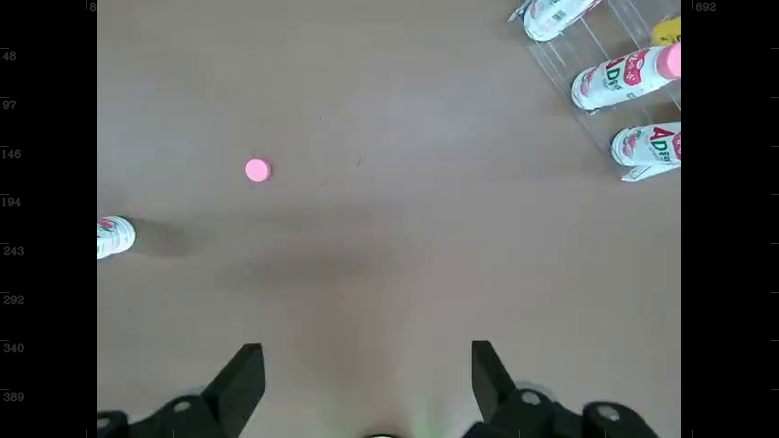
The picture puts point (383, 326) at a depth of 67.2 cm.
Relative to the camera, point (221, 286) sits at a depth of 65.9 cm.
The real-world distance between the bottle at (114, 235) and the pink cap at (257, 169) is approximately 26.0 cm.
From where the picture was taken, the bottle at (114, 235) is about 58.8 cm away.
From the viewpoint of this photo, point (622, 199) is 62.7 cm away.
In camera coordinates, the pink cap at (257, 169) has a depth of 60.9 cm.
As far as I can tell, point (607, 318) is 66.7 cm from the camera.
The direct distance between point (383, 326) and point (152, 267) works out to 44.6 cm.
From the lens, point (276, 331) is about 67.4 cm away.
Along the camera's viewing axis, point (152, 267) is 65.2 cm out.
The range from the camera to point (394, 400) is 69.9 cm.
